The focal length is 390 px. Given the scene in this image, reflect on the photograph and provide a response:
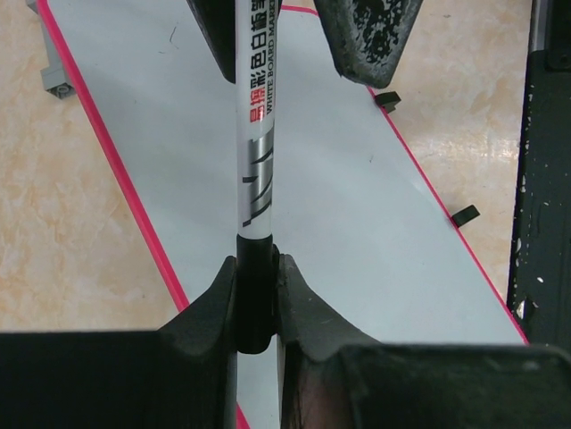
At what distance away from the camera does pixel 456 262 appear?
0.375 metres

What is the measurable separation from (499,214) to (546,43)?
0.622 ft

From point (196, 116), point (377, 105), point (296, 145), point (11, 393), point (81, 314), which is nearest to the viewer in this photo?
point (11, 393)

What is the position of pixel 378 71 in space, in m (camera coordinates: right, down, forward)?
(0.020, -0.031, 0.085)

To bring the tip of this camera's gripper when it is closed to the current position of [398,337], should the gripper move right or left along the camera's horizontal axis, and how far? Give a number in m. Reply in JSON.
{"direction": "right", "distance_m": 0.100}

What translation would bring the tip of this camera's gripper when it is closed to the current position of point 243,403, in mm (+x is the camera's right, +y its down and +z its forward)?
(-12, 78, 48)

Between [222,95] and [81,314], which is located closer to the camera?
[222,95]

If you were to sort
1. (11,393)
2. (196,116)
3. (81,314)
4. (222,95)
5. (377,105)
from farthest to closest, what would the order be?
(81,314)
(377,105)
(222,95)
(196,116)
(11,393)

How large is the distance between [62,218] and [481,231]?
498mm

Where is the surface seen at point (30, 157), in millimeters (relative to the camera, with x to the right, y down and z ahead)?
(-343, -76, 493)

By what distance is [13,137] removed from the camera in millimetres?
500

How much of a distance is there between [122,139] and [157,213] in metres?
0.049

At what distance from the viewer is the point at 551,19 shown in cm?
42.5

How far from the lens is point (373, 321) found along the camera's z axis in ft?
1.000

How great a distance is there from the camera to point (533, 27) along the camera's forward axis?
434 mm

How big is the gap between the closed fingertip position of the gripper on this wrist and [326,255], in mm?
156

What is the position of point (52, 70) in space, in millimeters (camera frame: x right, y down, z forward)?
(-296, -183, 466)

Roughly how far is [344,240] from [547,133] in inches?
10.70

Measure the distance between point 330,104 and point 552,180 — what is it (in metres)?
0.250

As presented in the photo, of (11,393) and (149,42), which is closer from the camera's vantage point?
(11,393)

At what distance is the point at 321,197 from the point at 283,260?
7.16 inches

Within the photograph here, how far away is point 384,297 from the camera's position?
0.318m

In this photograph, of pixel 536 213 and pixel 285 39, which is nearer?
pixel 285 39

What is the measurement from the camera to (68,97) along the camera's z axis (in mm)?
495

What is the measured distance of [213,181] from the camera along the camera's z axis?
9.85 inches

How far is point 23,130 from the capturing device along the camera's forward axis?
0.499m

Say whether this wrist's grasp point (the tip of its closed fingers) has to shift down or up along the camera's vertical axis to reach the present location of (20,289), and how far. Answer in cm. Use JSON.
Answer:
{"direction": "down", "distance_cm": 7.8}
